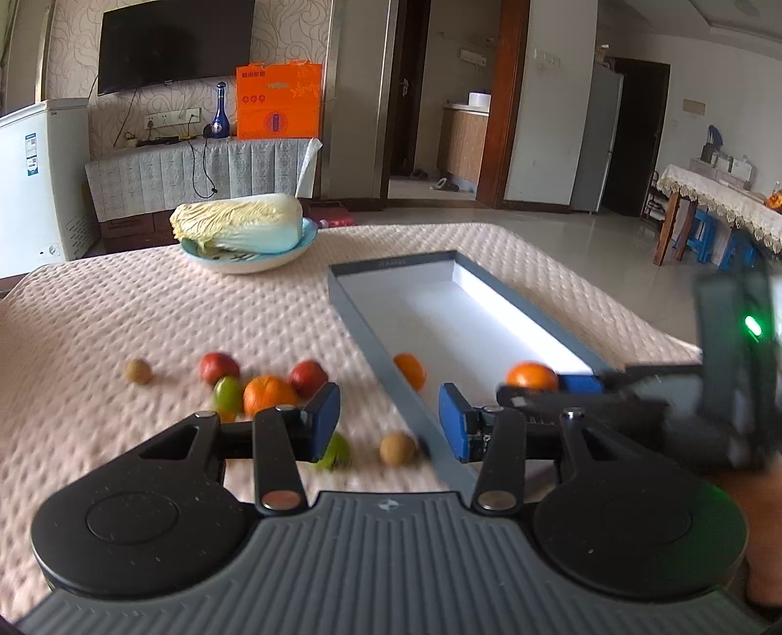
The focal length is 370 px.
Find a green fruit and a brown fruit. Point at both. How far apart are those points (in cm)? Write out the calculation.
Green fruit: pixel (337, 453), depth ≈ 21.7 cm
Brown fruit: pixel (397, 448), depth ≈ 22.5 cm
Offset across the image ≈ 3.8 cm
Depth offset = 22.5 − 21.7 = 0.8 cm
Distance = √(offset across the image² + depth offset²) = √(3.8² + 0.8²) = 3.9 cm
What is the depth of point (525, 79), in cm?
220.8
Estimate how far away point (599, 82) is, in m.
2.408
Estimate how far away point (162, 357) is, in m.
0.298
